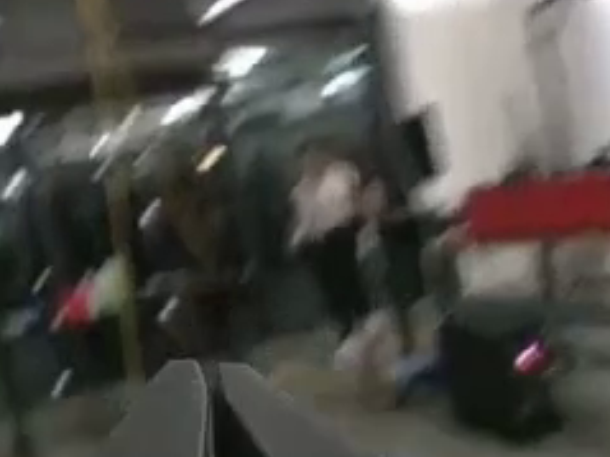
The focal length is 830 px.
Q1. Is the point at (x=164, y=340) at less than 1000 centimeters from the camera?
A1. yep

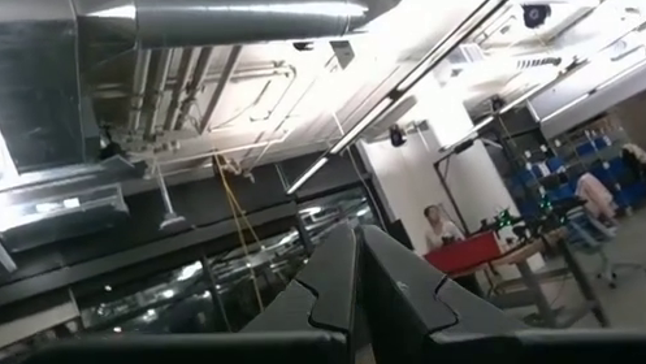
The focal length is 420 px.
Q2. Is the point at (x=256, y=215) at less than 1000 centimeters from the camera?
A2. yep

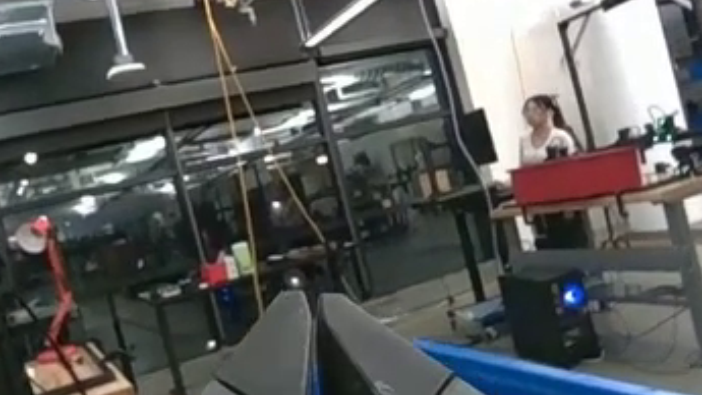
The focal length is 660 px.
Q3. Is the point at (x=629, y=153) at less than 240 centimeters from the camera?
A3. nope

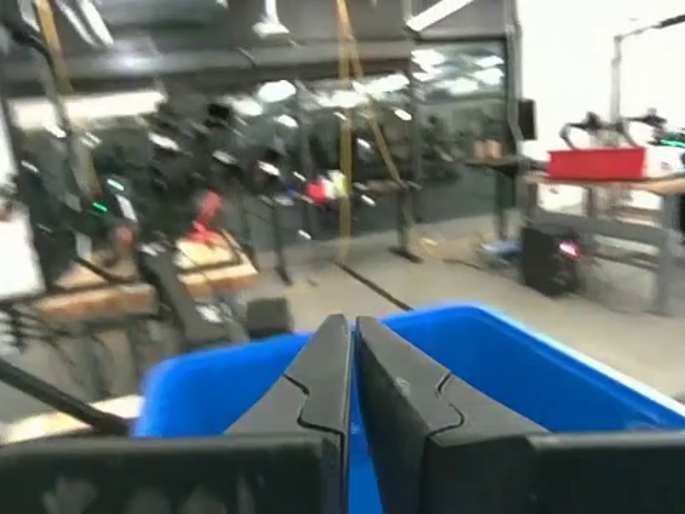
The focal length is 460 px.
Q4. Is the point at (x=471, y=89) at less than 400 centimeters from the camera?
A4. nope

